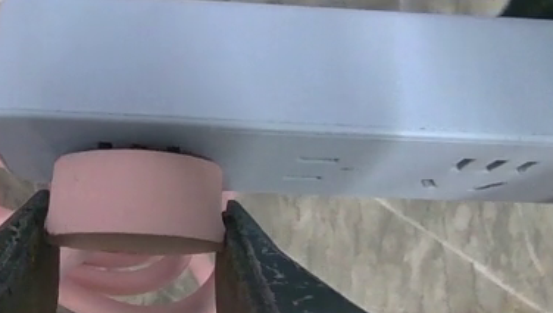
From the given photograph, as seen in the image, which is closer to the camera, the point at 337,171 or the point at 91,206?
the point at 91,206

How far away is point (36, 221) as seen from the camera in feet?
0.385

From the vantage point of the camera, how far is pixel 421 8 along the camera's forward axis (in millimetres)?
264

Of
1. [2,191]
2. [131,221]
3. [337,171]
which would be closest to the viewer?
[131,221]

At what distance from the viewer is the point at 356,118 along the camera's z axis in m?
0.115

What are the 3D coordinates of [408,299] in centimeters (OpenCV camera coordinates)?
(5.0, 5.6, 26.3)

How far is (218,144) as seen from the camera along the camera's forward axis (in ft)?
0.383

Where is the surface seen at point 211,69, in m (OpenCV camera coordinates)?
(-0.012, -0.015, 0.113)

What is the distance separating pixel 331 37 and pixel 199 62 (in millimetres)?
25

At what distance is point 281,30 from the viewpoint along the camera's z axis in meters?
0.118

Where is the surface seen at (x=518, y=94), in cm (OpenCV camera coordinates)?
(4.3, -1.1, 12.4)

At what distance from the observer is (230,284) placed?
105 mm

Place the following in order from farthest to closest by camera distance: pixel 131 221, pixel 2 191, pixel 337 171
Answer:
pixel 2 191
pixel 337 171
pixel 131 221

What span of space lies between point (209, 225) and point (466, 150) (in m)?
0.049

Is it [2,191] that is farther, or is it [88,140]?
[2,191]

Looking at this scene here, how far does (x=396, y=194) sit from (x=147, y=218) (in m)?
0.062

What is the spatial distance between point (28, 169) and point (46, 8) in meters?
0.033

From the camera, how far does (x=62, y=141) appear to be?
11.3 cm

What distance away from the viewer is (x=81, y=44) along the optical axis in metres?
0.110

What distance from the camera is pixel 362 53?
12.0 centimetres

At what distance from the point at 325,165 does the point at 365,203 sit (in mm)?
135
